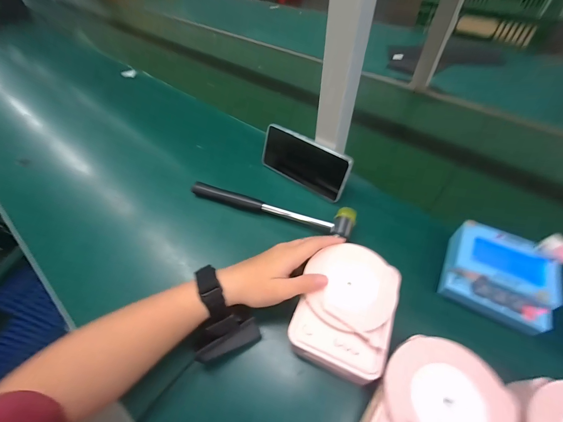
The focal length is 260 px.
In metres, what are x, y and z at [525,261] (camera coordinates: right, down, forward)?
(0.288, 0.059, 0.308)

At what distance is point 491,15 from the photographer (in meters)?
0.946

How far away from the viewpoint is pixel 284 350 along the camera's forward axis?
31.1 centimetres

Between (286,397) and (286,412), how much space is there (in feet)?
0.044

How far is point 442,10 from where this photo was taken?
0.570 meters

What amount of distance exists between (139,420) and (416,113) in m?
0.835

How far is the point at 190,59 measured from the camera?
2.581 feet

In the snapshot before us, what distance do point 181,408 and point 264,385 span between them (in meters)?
0.090

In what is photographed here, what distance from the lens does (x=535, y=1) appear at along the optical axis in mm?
1043

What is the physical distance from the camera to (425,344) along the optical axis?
25.5cm

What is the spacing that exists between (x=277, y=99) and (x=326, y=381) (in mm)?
872

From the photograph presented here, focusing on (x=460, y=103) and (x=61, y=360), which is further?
(x=460, y=103)

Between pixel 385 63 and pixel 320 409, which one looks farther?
pixel 385 63

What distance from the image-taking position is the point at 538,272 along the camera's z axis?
0.299 m

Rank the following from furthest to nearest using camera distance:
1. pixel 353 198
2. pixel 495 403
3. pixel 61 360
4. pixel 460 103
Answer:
pixel 460 103
pixel 353 198
pixel 61 360
pixel 495 403

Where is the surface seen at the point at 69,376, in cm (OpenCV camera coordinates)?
(-20.4, 15.9, 25.1)

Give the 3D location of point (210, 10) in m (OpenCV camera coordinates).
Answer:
(-0.380, -1.079, 1.402)

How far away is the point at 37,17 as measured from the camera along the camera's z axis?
3.897 feet

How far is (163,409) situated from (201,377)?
0.044 m

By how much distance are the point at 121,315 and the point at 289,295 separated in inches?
7.31

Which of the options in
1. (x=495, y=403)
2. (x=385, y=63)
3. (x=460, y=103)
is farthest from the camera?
(x=385, y=63)

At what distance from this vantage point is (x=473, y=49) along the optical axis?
102.7cm

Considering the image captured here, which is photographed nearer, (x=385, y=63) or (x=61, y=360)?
(x=61, y=360)
